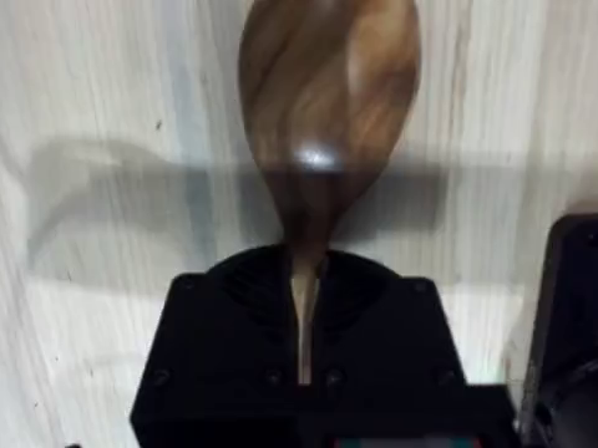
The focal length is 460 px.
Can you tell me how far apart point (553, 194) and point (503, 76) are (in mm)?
59

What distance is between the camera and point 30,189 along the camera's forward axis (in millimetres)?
195

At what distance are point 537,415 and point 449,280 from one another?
84 mm

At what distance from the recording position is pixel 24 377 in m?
0.225

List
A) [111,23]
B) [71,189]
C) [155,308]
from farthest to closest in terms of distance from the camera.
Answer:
[155,308], [71,189], [111,23]

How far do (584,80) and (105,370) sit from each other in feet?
0.844

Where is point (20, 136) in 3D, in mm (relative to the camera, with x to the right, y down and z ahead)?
(-115, -36, 188)

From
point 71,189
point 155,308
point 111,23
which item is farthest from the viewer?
point 155,308

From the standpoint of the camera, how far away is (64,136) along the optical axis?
18.9 centimetres

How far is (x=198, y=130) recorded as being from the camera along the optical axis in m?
0.191

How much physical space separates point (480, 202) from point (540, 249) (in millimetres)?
38

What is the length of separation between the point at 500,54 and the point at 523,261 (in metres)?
0.095

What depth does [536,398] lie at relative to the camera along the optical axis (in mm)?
224

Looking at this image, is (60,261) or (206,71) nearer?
(206,71)

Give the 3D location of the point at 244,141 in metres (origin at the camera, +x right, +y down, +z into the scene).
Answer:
(-0.023, -0.035, 0.193)

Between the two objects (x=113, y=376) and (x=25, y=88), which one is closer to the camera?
(x=25, y=88)

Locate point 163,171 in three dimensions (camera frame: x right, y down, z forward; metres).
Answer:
(-0.058, -0.023, 0.195)

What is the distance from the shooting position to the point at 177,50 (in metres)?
0.180

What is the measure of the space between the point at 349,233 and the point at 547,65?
10.9cm

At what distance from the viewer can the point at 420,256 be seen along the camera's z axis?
211mm

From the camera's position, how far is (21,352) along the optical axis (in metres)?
0.221

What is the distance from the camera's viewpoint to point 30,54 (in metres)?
0.178
